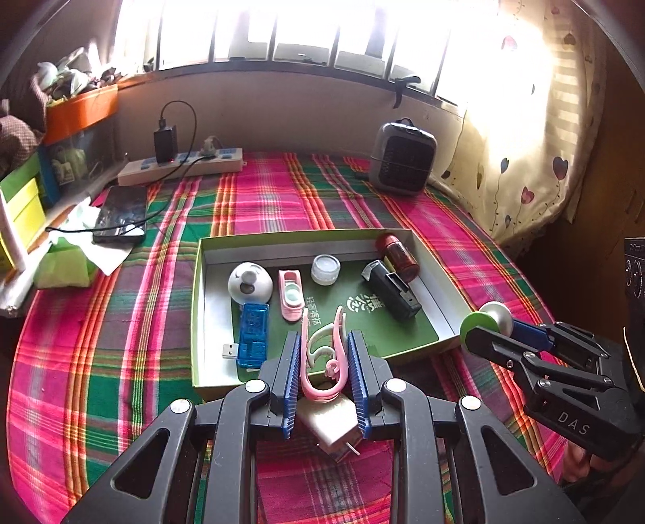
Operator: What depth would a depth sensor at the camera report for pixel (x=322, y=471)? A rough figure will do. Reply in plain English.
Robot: About 13 cm.
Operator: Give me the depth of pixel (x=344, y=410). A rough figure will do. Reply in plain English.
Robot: Depth: 14 cm.
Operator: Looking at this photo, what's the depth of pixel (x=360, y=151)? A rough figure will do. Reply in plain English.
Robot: Roughly 57 cm from the viewpoint.
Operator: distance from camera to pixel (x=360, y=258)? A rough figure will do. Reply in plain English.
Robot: Somewhere near 28 cm.
